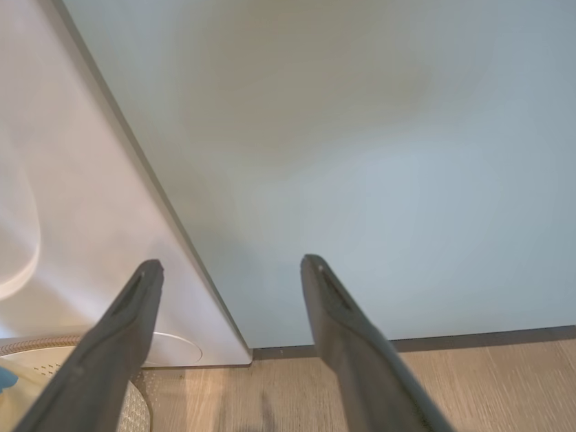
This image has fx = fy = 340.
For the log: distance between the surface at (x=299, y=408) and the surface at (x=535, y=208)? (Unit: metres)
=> Approx. 0.343 m.
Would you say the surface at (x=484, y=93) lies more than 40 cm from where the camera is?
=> No.
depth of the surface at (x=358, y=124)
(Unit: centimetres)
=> Approx. 21.1 cm.
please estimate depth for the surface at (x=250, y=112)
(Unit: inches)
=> Approx. 7.9 in.
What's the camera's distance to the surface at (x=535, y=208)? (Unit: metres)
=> Approx. 0.266 m.
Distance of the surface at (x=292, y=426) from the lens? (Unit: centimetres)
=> Approx. 41.9 cm.
